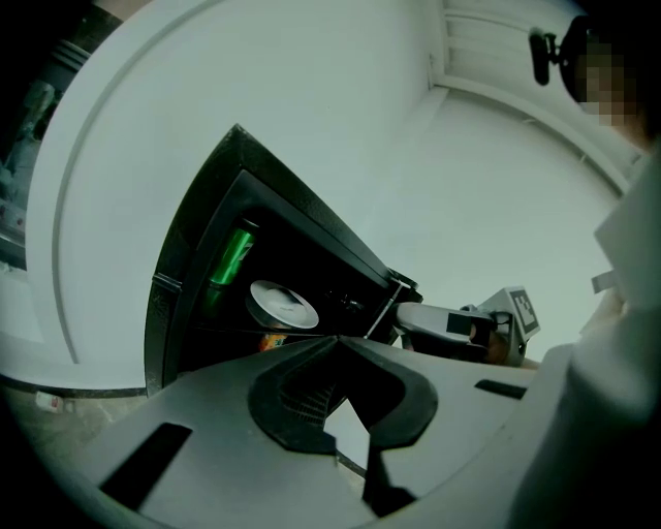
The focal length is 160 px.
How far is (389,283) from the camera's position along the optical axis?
306mm

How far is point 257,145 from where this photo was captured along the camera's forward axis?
7.6 cm

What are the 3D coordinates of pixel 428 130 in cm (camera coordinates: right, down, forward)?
(60.0, -82.7, 72.2)

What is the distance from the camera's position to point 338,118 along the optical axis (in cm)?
44.7

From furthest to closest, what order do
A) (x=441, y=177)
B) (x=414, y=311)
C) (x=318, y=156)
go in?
1. (x=441, y=177)
2. (x=318, y=156)
3. (x=414, y=311)

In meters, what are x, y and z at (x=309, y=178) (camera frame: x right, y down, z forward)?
(-0.084, -0.292, 0.509)

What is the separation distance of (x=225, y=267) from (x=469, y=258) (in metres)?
0.81

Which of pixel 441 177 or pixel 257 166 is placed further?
pixel 441 177

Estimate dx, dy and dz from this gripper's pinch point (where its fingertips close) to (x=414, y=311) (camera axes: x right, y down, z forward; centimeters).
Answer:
(6.8, -0.6, 2.3)

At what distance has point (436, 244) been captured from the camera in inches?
23.74

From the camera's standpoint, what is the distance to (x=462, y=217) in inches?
22.75

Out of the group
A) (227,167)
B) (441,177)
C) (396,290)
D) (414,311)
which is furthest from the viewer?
(441,177)

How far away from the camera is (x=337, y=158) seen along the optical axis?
54.5 centimetres

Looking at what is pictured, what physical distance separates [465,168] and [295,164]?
0.85m

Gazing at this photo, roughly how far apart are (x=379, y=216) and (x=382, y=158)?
337mm

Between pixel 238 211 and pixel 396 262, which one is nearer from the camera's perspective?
pixel 238 211

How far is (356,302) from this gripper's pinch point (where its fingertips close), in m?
0.23

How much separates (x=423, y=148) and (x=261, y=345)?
3.888ft

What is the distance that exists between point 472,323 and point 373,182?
0.78m

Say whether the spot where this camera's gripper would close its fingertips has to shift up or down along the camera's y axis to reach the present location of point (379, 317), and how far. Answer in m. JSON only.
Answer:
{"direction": "down", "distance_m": 0.072}

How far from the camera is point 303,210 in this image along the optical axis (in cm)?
11.9

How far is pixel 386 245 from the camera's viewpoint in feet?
2.24

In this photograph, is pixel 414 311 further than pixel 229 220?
Yes

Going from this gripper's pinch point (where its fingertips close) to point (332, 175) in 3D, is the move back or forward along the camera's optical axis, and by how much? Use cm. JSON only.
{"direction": "forward", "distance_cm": 45.9}

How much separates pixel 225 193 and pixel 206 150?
1.152ft

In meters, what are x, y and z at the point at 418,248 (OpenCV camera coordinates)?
(0.371, -0.055, 0.627)

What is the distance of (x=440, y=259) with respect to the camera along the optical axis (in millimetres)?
585
